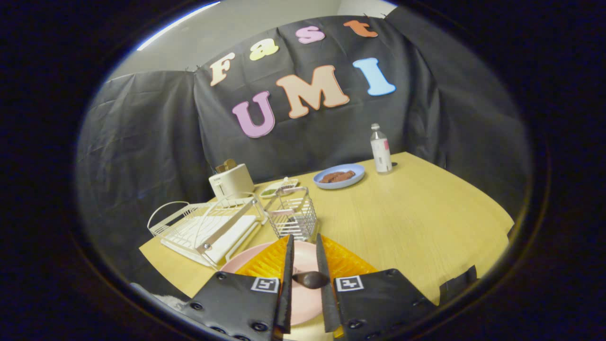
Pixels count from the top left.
Input: Tell me whether the surface at (187, 143) is closer to the camera than the surface at (353, 98). True or false?
Output: False.
Input: Estimate the camera's range to the surface at (385, 262). In mm, please. Number only.
Output: 179
Input: The surface at (422, 106) or the surface at (414, 170), which one's closer?
Output: surface at (414, 170)
Input: How much distance separates the camera from the surface at (253, 202) (mm)? Number only.
Output: 391
Input: Camera-to-surface at (330, 146) range (mm)? Number only.
Output: 836
